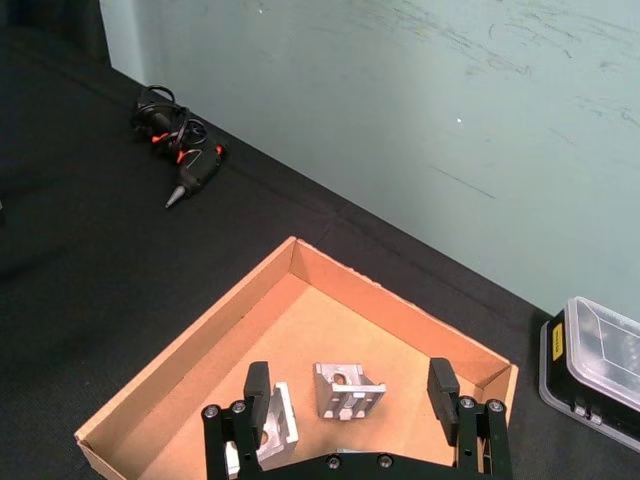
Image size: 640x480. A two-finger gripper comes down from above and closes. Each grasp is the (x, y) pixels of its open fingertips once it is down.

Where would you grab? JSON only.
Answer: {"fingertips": [[333, 348], [352, 453]]}

